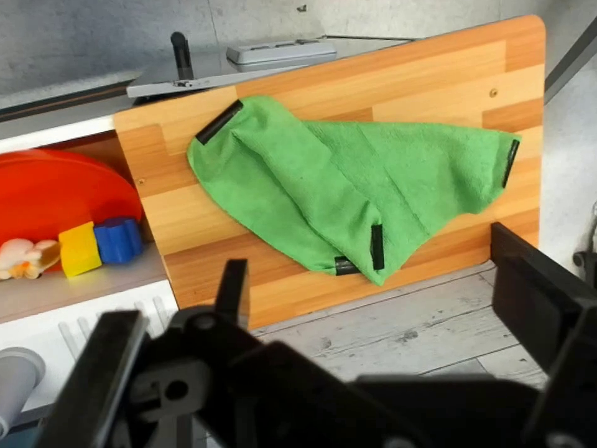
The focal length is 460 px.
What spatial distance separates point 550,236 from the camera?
1209mm

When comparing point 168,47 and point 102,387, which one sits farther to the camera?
point 168,47

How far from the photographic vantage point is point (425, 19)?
100.4cm

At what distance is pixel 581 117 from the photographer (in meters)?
1.098

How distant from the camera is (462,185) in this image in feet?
1.447

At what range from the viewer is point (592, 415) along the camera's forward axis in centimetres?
8.1

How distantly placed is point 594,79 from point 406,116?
0.907m

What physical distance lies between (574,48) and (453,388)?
3.374 ft

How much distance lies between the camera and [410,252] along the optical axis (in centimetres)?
45.9

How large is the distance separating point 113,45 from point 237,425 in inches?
38.63

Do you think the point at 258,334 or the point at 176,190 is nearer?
the point at 176,190

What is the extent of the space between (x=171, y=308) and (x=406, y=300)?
0.781 ft

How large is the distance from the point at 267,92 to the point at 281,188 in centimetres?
8.7

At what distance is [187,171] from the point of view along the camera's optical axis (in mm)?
405

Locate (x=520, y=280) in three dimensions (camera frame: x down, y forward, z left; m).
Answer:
(0.018, 0.148, -0.072)

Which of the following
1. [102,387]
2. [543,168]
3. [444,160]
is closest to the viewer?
[102,387]

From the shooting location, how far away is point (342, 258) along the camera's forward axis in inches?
18.11

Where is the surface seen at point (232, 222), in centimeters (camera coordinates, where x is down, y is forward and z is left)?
(-0.1, 43.1, 6.2)

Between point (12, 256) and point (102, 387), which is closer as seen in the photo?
point (102, 387)

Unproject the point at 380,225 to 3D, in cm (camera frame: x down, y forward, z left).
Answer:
(0.2, 44.2, -7.9)

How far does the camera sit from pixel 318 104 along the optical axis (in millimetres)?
406

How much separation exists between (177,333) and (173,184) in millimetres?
308

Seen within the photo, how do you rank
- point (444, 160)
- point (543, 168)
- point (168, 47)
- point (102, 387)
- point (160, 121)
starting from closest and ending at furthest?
point (102, 387), point (160, 121), point (444, 160), point (168, 47), point (543, 168)
